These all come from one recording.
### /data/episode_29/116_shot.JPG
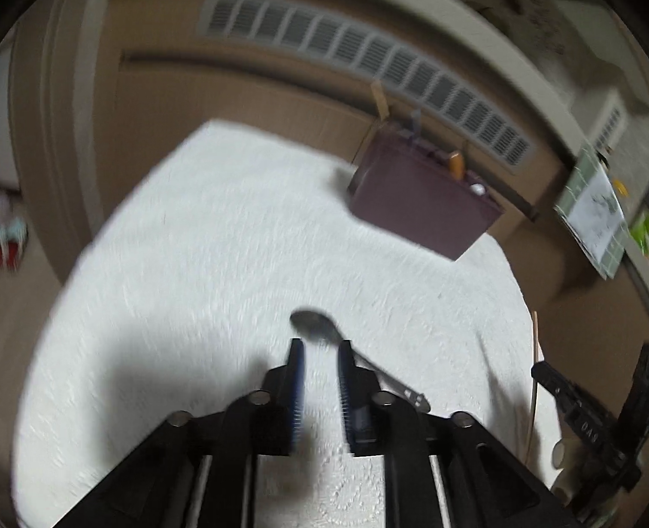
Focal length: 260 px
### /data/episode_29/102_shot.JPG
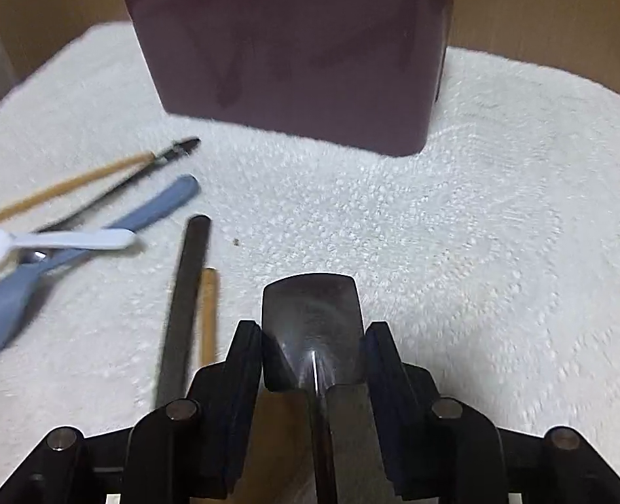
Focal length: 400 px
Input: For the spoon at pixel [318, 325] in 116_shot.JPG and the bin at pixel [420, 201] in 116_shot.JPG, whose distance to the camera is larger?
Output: bin
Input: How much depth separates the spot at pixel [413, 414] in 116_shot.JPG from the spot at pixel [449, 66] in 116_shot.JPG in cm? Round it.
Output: 21
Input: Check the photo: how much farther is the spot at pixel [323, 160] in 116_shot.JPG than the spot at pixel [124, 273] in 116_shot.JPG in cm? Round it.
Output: 23
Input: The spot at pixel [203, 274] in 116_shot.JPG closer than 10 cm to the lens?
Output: No
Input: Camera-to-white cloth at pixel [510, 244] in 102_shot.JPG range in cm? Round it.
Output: 17
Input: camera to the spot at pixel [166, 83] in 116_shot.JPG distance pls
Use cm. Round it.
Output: 29
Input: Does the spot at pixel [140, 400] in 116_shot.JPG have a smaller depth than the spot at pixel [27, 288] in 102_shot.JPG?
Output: Yes
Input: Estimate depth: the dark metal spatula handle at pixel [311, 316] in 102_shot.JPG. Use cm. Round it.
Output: 12
